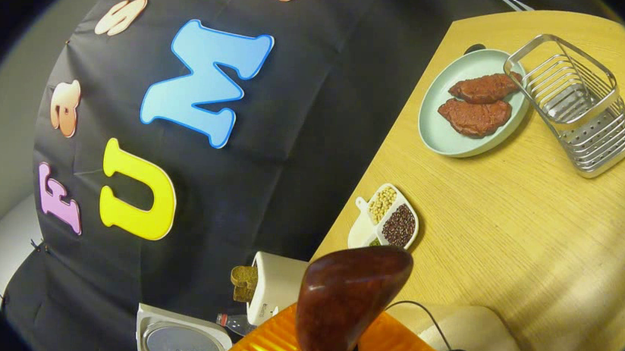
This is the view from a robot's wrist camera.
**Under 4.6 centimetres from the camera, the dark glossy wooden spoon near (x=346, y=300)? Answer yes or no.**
no

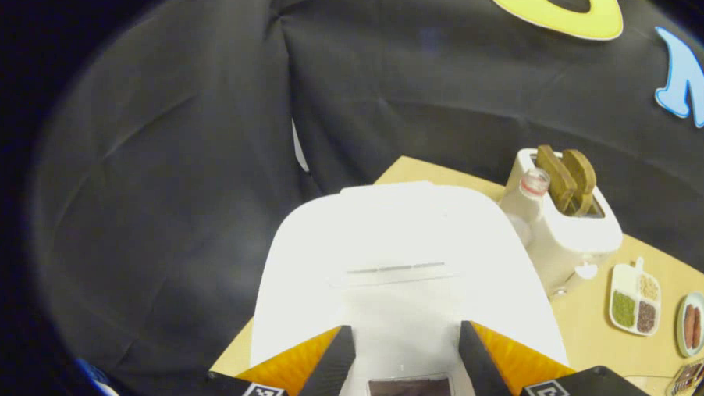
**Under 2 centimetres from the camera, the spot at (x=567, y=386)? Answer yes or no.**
no

